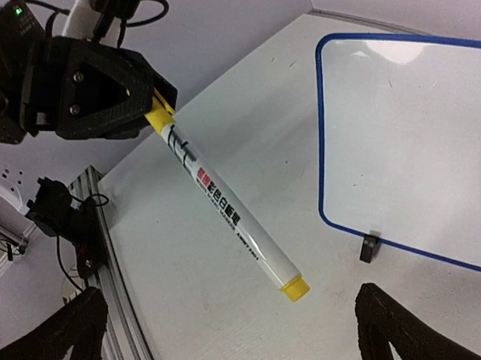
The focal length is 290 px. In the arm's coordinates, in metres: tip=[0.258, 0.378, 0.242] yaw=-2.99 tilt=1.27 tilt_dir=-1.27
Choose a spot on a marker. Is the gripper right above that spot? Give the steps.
Marker: at (221, 202)
Going straight down, the gripper lands at: (338, 348)
Gap right in the image ≈ -0.002 m
Gap up in the image ≈ 0.040 m
Image right, in the arm's axes = (cos(yaw), sin(yaw)) = (cos(-2.99), sin(-2.99)) = (-0.989, -0.151)
Image up, in the arm's axes = (-sin(yaw), cos(yaw)) = (0.151, -0.989)
Move = gap right · image right + gap up · image up = -0.002 · (-0.989, -0.151) + 0.040 · (0.151, -0.989) = (0.008, -0.039) m
Goal = tip + move = (0.258, 0.378) + (0.008, -0.039) = (0.266, 0.339) m
Distance to move = √(0.008² + (-0.039)²) = 0.040 m
Lined up (within 0.02 m)? 0.040 ≥ 0.02, so no
